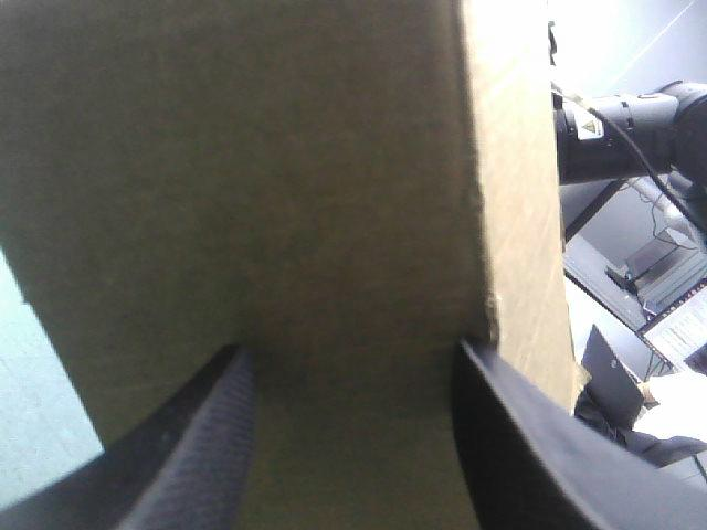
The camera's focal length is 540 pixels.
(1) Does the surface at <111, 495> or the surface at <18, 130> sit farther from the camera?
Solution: surface at <18, 130>
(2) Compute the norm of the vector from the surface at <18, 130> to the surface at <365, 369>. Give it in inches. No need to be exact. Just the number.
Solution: 3
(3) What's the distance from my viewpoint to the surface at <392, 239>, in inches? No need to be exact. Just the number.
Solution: 4
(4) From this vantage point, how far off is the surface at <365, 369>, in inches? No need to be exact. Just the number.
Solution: 5
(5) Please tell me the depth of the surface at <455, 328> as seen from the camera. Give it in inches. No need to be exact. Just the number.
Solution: 5
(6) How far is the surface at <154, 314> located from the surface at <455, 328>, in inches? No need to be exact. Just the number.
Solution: 3
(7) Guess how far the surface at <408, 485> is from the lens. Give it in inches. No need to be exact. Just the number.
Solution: 5
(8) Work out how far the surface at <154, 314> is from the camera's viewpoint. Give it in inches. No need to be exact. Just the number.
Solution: 5
